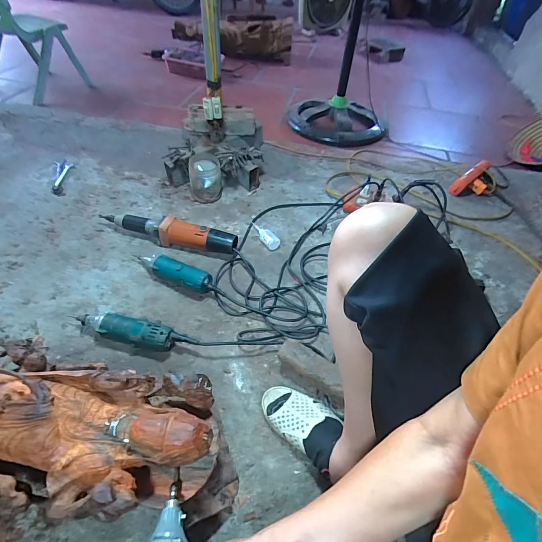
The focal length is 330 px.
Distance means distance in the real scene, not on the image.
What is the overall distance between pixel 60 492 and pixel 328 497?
332 millimetres

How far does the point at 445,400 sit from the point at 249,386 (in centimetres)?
40.5

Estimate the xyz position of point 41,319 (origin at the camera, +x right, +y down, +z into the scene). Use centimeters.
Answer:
(-50.4, 10.5, 72.5)

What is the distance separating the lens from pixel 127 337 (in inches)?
25.75

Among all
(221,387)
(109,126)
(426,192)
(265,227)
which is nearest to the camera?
(221,387)

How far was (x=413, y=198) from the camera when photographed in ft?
3.547

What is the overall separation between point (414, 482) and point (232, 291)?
1.826ft

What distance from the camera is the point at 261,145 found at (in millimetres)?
1205

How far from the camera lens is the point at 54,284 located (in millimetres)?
791

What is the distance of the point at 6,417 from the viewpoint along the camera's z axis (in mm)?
419

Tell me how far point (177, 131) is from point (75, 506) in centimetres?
123.1

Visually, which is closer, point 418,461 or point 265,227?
point 418,461

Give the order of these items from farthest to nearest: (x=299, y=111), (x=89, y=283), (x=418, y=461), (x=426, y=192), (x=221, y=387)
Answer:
1. (x=299, y=111)
2. (x=426, y=192)
3. (x=89, y=283)
4. (x=221, y=387)
5. (x=418, y=461)

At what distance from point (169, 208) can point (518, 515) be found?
3.303ft

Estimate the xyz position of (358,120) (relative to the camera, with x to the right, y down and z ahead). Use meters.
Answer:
(0.409, -0.705, 1.542)

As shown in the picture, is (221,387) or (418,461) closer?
(418,461)

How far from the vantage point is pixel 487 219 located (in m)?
1.028

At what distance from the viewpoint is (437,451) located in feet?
1.016

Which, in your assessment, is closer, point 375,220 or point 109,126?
point 375,220

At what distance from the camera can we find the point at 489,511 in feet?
0.748

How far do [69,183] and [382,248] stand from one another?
1.098 meters

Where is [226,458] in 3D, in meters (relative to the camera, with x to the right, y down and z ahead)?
(-0.073, 0.311, 0.546)

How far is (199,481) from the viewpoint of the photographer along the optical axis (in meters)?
0.460
